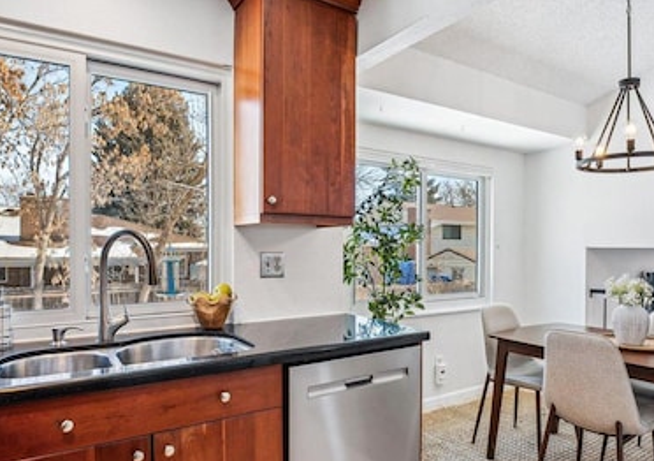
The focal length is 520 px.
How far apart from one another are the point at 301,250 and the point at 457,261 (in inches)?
83.8

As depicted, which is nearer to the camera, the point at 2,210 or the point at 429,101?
the point at 2,210

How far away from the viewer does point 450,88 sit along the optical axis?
3.44 m

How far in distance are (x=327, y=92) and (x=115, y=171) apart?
3.22 ft

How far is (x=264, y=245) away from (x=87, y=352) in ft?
3.09

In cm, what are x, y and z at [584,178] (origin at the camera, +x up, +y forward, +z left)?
(43, 429, -218)

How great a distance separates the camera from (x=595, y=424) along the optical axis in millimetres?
2171

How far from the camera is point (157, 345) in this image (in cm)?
201

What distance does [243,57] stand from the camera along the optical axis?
7.86 ft

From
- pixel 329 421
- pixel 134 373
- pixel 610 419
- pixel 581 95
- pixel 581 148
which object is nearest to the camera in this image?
pixel 134 373

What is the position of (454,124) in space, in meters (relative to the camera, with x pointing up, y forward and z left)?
(0.75, 3.76, -0.93)

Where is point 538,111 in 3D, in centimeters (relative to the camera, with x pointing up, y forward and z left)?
(90, 398, -164)

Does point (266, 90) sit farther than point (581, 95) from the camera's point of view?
No

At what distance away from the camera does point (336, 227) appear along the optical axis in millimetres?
2722

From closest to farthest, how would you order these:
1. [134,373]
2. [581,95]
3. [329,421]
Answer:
[134,373], [329,421], [581,95]

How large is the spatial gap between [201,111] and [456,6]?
1.22 meters

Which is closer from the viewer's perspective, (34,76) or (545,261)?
(34,76)

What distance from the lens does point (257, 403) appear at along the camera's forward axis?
1663mm

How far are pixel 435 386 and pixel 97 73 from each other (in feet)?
10.1

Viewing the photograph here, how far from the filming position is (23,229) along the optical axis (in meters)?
2.11

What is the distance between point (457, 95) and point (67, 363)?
109 inches

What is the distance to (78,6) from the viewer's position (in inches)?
86.1

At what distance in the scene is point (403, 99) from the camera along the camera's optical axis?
127 inches
